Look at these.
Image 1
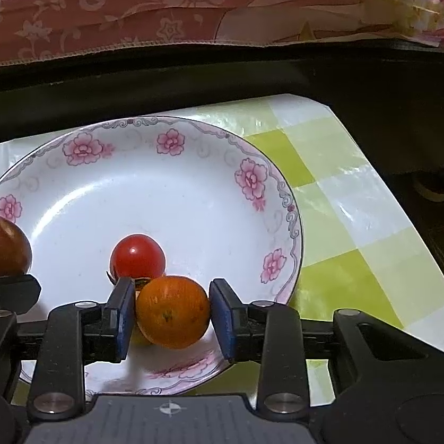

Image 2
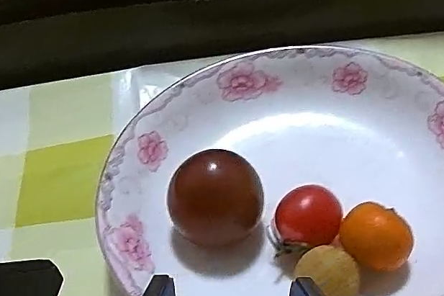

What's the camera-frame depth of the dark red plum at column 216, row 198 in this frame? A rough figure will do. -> Somewhere near 22cm.
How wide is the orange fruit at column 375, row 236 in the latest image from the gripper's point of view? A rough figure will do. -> About 3cm, judging by the image.
